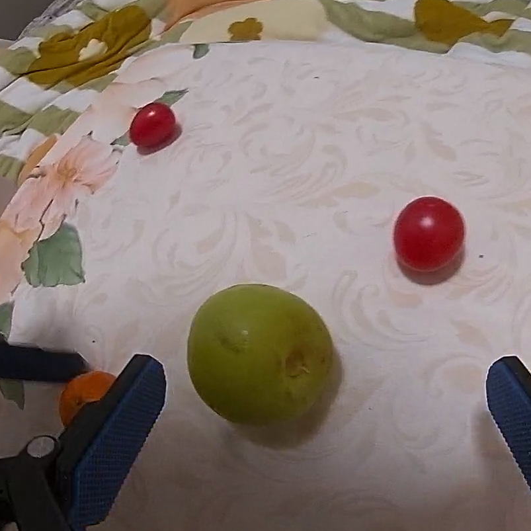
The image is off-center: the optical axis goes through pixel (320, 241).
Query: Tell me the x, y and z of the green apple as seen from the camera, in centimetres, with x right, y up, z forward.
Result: (-2.0, -3.3, 12.4)
